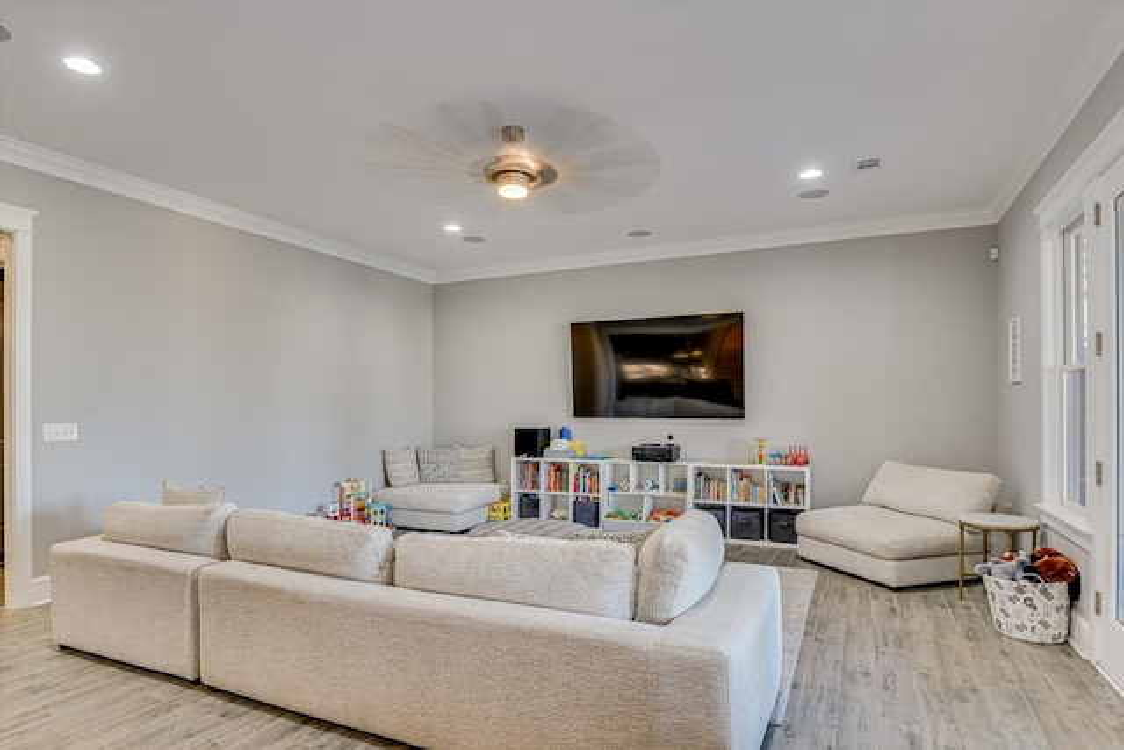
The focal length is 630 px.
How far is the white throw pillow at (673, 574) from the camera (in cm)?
209.6
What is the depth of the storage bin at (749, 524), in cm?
563.7
